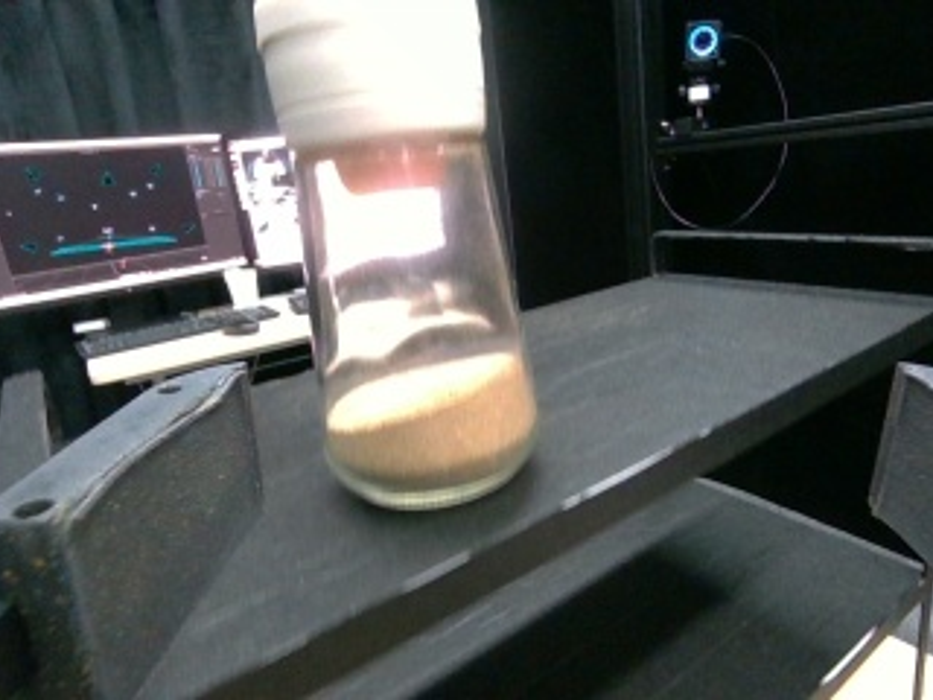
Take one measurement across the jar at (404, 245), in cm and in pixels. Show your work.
Physical size ~ 5.4 cm
Endpoints: (306, 260), (502, 232)
Size in the image = sqrt((502 - 306)**2 + (260 - 232)**2) = 198 px
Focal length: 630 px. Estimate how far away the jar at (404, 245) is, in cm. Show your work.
Depth = focal length * physical size / size in the image = 630 * 5.4 / 198 = 17.2 cm
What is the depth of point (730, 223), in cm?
136.8
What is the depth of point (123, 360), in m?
1.428
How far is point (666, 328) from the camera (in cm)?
33.9
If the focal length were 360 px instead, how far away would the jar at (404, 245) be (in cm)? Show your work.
Depth = focal length * physical size / size in the image = 360 * 5.4 / 198 = 9.8 cm
